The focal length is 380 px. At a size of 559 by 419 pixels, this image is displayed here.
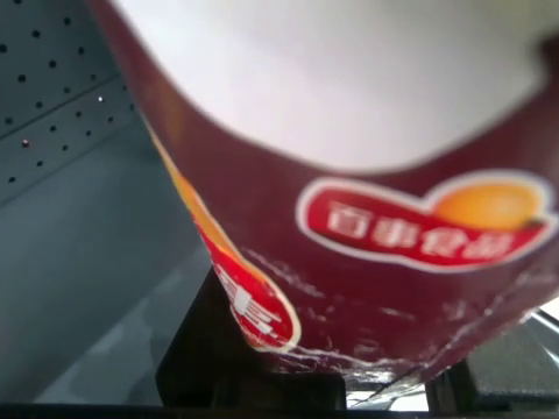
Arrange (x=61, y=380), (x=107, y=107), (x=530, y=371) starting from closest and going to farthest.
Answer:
1. (x=530, y=371)
2. (x=61, y=380)
3. (x=107, y=107)

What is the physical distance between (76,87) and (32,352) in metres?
0.20

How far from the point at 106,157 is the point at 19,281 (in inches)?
4.99

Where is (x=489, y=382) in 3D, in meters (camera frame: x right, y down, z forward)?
(0.033, 0.027, 0.057)

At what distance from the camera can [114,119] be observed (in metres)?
0.37

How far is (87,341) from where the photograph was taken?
27.0 centimetres

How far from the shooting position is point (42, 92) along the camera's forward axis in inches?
11.99

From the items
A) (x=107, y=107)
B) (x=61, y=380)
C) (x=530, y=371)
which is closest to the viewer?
(x=530, y=371)

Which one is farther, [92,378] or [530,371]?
[92,378]

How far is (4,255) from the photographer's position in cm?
30.4

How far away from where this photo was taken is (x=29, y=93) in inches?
11.70

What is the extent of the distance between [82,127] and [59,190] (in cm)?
5.8

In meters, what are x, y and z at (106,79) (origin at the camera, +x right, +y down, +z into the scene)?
(-0.148, -0.112, 0.342)

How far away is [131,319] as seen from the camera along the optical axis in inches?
11.01

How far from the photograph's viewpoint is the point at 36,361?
0.26 metres

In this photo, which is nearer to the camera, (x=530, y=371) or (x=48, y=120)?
(x=530, y=371)

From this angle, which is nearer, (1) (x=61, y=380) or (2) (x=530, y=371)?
(2) (x=530, y=371)

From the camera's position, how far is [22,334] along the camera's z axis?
0.27 meters

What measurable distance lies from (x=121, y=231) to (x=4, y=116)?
115mm

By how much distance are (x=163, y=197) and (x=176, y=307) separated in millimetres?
103

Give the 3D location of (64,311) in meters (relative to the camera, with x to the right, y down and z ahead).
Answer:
(-0.151, 0.072, 0.281)

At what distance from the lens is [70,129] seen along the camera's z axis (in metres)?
0.34

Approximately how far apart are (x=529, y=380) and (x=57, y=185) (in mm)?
369
